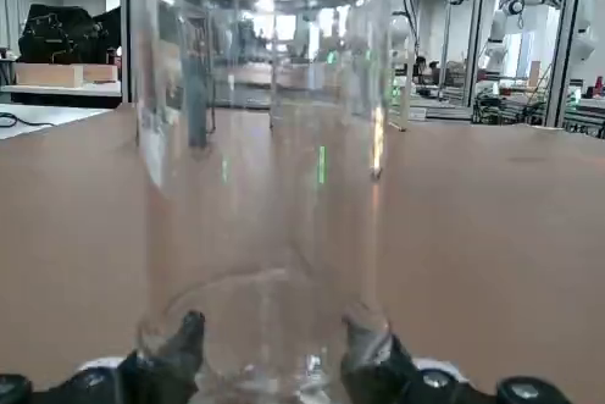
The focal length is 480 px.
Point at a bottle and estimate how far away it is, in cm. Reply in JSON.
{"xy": [262, 12], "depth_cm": 8.6}
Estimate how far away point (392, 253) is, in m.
0.356
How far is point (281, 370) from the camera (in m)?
0.099
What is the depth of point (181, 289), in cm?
9.6
